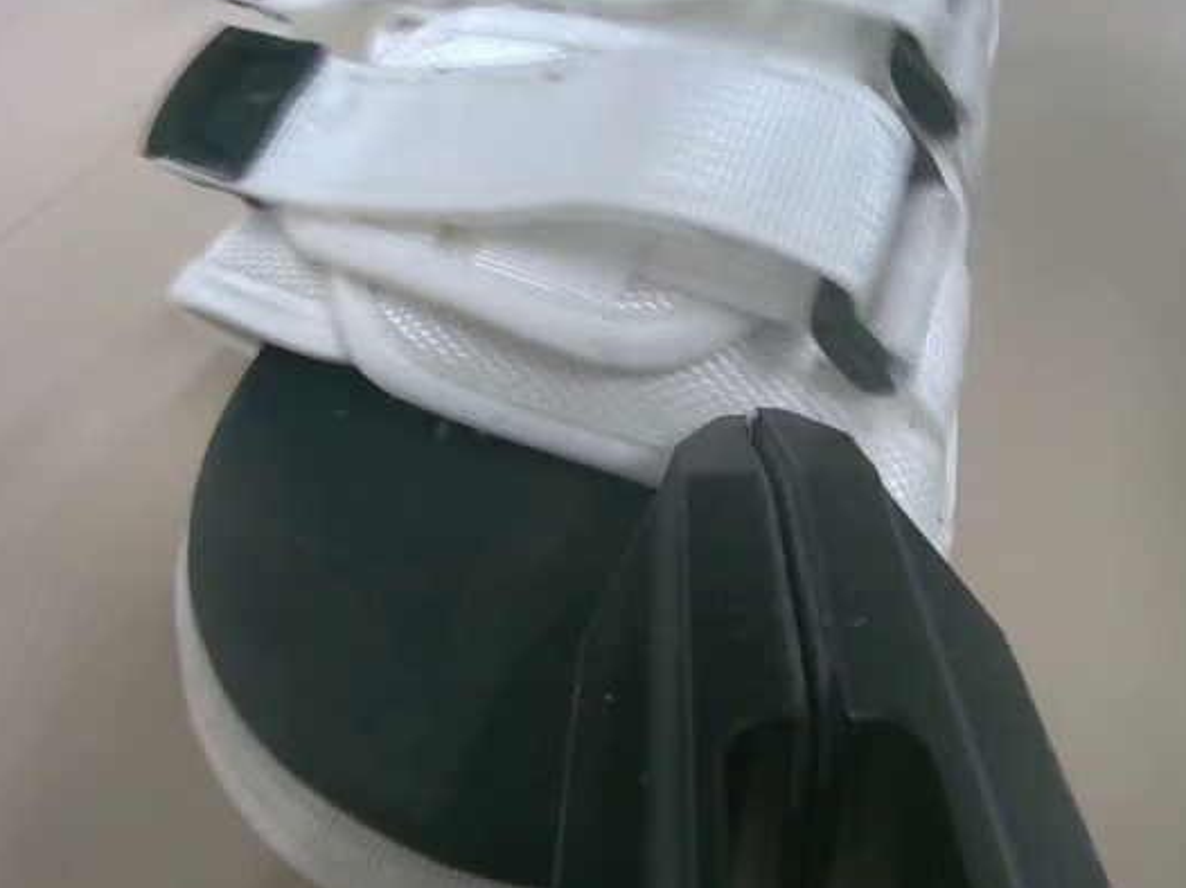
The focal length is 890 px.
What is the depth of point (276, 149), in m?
0.12
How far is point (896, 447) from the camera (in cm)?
10.0
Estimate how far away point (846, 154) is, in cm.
9.6
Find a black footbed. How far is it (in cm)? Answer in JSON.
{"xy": [400, 569], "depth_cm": 9.7}
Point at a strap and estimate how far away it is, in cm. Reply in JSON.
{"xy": [751, 172], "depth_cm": 9.5}
